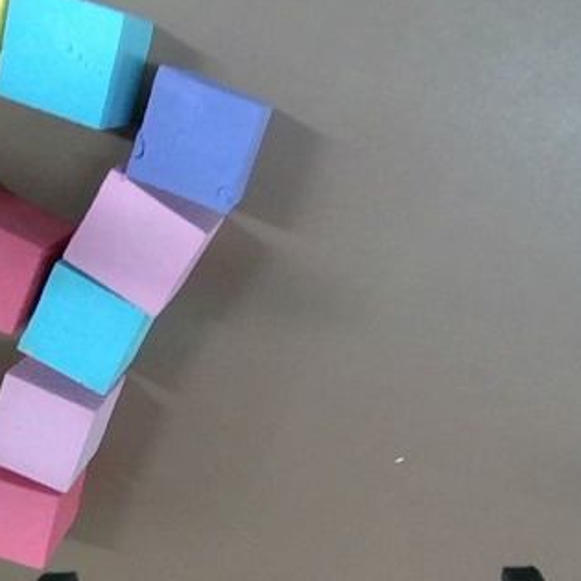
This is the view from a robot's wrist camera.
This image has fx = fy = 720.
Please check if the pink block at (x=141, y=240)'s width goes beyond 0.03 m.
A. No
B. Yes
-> B
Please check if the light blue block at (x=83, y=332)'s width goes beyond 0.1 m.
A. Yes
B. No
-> B
